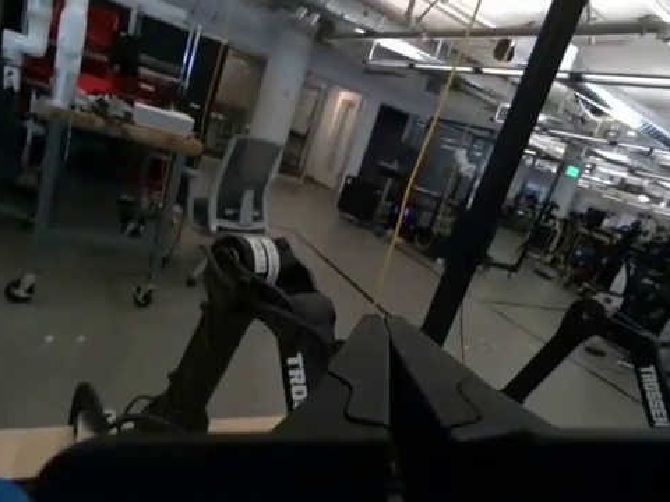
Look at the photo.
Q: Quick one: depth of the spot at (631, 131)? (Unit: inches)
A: 212.2
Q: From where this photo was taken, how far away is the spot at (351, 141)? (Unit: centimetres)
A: 599.1
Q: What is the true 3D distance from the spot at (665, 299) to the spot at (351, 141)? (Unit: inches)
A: 156.3
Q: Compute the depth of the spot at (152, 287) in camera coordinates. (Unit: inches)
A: 108.8
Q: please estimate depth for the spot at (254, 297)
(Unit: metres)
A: 0.417
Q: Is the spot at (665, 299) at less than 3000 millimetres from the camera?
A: Nope.
